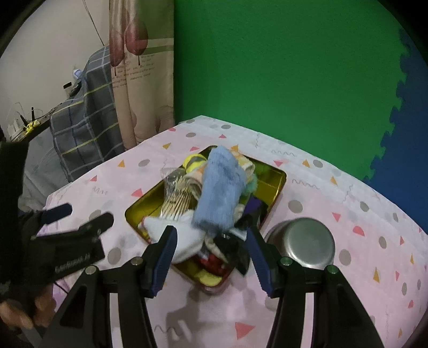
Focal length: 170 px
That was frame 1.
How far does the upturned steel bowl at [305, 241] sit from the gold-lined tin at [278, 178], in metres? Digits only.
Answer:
0.137
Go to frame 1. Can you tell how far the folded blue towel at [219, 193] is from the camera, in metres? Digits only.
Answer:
0.178
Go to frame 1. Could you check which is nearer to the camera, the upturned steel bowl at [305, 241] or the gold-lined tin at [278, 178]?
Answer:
upturned steel bowl
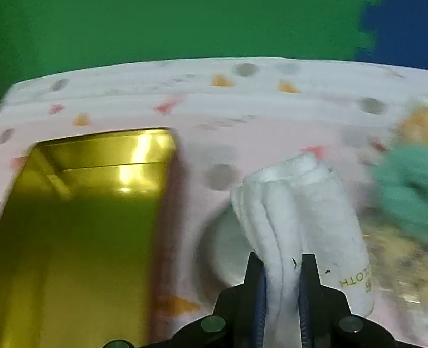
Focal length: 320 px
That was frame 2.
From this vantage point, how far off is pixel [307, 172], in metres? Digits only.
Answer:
0.121
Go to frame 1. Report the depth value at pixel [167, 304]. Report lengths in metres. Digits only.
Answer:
0.168
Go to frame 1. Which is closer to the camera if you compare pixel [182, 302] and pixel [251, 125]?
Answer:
pixel [182, 302]
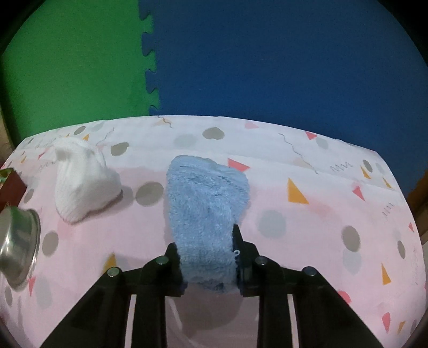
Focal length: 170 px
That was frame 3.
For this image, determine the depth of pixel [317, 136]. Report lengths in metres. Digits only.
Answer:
0.243
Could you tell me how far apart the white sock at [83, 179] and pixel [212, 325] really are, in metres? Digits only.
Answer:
0.151
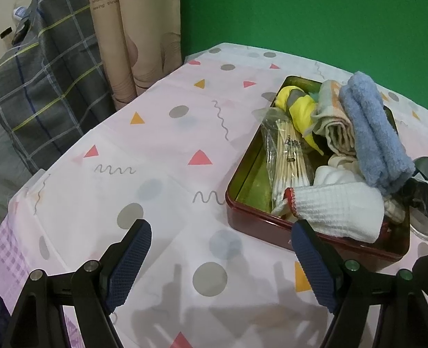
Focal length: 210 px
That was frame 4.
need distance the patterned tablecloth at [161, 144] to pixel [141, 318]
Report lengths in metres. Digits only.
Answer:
0.209
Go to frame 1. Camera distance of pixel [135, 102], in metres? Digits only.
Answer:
0.450
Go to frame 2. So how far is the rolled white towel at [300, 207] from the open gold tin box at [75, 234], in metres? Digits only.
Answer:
0.242
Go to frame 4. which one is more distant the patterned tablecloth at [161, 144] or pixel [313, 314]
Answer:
patterned tablecloth at [161, 144]
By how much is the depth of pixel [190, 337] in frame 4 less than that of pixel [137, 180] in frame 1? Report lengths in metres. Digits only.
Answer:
0.205
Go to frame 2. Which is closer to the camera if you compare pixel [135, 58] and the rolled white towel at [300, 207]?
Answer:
rolled white towel at [300, 207]
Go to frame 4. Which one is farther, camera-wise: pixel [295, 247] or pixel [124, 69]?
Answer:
pixel [124, 69]
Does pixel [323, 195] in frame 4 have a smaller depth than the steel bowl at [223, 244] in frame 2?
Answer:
Yes.
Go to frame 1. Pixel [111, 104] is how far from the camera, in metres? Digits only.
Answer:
0.628
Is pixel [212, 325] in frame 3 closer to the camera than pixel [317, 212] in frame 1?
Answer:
Yes.
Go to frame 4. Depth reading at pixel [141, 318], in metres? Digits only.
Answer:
0.149
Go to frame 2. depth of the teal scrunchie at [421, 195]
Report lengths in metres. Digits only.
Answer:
0.202
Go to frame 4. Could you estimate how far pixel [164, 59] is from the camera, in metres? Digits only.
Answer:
0.519
